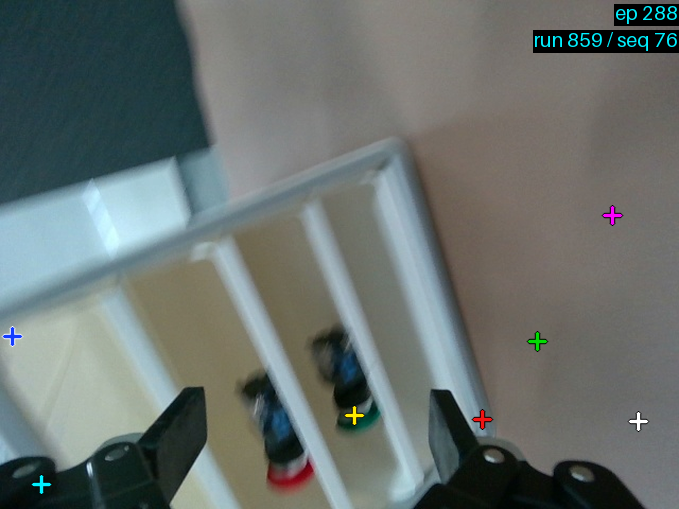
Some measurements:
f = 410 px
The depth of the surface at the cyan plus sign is 9.8 centimetres.
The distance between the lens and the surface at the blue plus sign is 23.1 centimetres.
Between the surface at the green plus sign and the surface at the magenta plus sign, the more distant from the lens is the surface at the green plus sign.
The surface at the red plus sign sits 36.1 centimetres from the camera.
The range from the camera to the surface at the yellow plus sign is 32.9 centimetres.
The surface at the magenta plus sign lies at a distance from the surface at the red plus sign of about 22.2 centimetres.
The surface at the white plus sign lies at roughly 24.8 centimetres from the camera.
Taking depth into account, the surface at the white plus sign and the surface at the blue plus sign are 37.2 centimetres apart.
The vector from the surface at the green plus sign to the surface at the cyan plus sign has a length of 28.4 centimetres.
